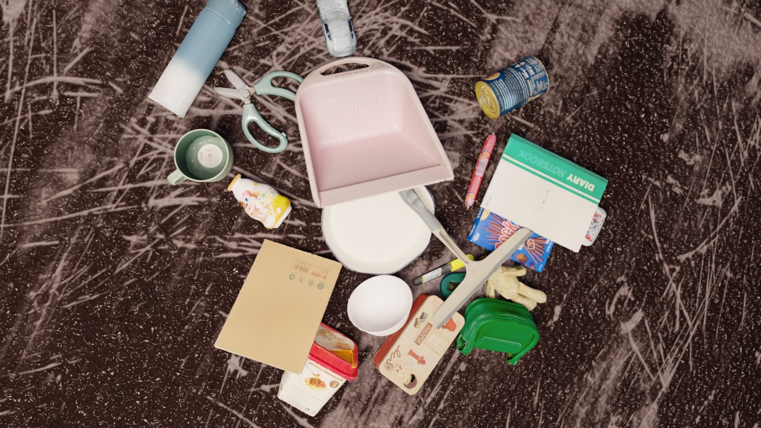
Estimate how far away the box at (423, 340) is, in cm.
99.7
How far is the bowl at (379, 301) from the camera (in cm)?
97.7
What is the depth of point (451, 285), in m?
1.01
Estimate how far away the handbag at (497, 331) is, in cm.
100.9
